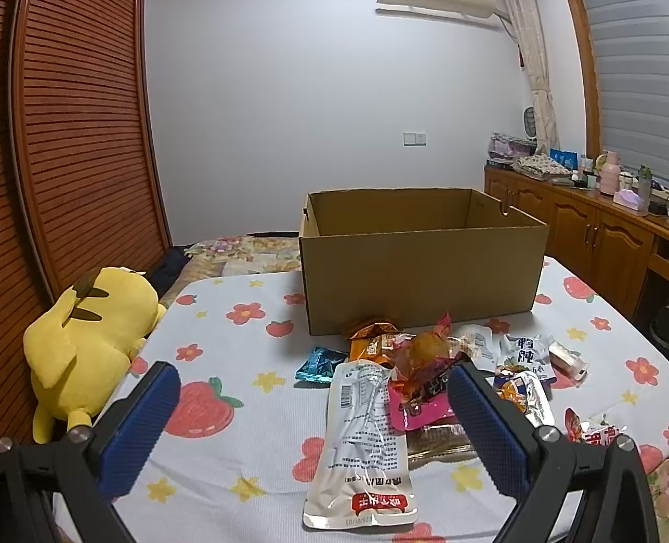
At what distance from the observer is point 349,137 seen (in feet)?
6.627

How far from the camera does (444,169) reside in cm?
216.7

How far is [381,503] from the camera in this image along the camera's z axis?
0.169m

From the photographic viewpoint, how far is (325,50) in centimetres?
174.5

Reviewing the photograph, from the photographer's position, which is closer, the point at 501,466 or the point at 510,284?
the point at 501,466

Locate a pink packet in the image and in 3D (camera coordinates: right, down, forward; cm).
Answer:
(422, 396), at (7.2, 10.1, 23.8)

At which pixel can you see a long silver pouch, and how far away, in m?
(362, 438), 0.213 m

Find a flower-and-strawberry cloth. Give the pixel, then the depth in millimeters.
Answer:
(224, 407), 265 millimeters

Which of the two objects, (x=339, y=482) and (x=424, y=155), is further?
(x=424, y=155)

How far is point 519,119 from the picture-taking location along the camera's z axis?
201.6 centimetres

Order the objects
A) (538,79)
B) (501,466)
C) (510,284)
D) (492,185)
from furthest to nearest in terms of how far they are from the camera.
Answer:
(492,185) → (538,79) → (510,284) → (501,466)

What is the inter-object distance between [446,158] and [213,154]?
164.7 centimetres

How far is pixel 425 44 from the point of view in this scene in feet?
5.773

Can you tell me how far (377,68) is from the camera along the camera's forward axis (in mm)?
1826

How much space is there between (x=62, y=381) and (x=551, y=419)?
72.5cm

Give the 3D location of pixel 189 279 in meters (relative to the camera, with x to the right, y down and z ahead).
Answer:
(-0.481, 0.028, 0.990)

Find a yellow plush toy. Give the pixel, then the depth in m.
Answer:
(84, 339), 0.483 m

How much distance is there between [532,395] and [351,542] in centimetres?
20.0

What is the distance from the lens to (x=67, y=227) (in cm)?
59.5

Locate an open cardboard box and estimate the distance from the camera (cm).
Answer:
[422,272], 33.4 cm

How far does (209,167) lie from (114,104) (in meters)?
1.243

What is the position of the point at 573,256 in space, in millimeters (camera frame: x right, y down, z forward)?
(1274, -81, 1346)

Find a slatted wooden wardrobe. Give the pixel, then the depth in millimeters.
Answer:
(58,136), 526 millimeters
